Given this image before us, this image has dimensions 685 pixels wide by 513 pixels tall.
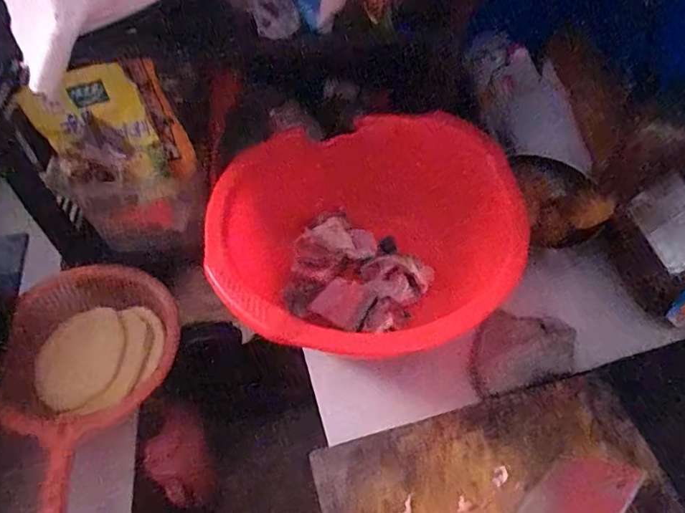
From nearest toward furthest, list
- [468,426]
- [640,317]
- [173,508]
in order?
[468,426], [640,317], [173,508]

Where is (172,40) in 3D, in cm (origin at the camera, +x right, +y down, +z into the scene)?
(-17.1, -21.7, 54.1)

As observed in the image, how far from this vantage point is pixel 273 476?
3.239 feet

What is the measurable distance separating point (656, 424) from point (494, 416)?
0.163 meters

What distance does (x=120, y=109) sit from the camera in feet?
2.074

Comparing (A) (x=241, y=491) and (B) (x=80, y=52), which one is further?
(A) (x=241, y=491)

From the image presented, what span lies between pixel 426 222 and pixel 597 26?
1.002 feet

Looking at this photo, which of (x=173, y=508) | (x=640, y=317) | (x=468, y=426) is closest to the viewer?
(x=468, y=426)

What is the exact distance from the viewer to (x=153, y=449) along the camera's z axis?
927 millimetres

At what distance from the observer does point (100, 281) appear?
27.96 inches

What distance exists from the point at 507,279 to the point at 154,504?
31.07 inches

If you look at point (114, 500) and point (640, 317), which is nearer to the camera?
point (640, 317)

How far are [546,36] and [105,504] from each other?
83.9 cm

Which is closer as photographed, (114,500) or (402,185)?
(402,185)

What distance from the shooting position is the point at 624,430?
0.443m

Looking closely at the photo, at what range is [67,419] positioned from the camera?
0.601 metres

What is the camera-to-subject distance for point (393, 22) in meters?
0.546

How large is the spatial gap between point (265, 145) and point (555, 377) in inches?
14.34

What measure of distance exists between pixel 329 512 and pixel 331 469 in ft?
0.102

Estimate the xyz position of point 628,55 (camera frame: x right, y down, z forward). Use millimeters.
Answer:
(346, -243, 637)

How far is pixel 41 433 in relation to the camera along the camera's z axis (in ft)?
1.930

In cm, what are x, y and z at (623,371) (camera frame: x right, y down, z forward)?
(27.3, 11.2, 51.2)

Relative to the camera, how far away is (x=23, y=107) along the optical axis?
626mm
